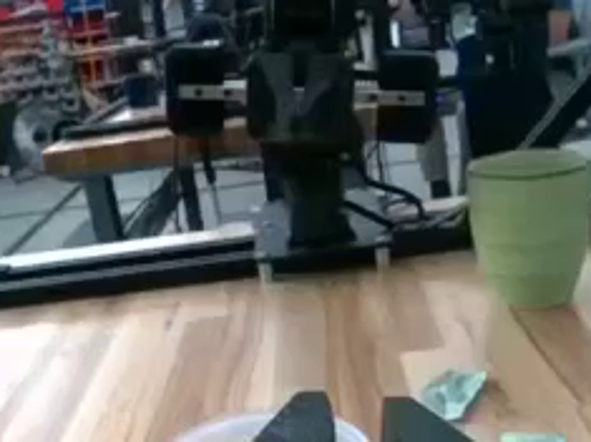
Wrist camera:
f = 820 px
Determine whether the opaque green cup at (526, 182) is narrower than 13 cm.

yes

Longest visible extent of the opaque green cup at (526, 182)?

My estimate is 11.6 cm.

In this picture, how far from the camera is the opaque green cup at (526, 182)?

Close to 56.5 cm.

